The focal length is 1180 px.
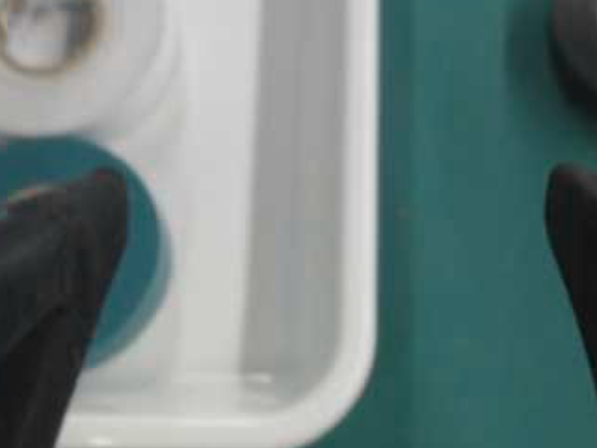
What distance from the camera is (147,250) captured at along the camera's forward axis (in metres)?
0.360

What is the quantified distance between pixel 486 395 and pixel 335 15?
123 mm

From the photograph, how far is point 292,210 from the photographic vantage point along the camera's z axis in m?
0.379

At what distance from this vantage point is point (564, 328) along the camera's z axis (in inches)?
14.12

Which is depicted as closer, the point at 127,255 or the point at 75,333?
the point at 75,333

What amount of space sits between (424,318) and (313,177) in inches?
2.15

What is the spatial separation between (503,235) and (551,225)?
209 millimetres

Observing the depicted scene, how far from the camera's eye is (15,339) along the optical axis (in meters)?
0.127

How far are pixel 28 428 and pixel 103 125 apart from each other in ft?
0.828

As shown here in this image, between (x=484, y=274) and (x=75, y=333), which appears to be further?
(x=484, y=274)

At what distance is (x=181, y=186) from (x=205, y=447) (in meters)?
0.099

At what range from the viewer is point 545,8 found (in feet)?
1.283

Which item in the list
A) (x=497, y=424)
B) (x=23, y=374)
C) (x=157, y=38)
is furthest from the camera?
(x=157, y=38)

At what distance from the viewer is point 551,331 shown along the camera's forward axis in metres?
0.359

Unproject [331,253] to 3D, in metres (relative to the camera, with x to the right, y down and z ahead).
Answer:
(0.010, 0.008, 0.335)

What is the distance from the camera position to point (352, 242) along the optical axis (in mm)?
327

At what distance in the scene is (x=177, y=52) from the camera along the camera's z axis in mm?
396

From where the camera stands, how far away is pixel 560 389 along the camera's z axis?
35.3 centimetres

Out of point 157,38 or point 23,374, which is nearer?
point 23,374

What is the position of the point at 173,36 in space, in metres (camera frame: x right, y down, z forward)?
(-0.041, -0.062, 0.394)

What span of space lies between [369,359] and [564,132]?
0.359ft

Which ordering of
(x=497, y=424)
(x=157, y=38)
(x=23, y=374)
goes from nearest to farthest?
1. (x=23, y=374)
2. (x=497, y=424)
3. (x=157, y=38)

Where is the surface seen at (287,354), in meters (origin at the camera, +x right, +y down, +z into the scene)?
(-0.003, 0.039, 0.363)
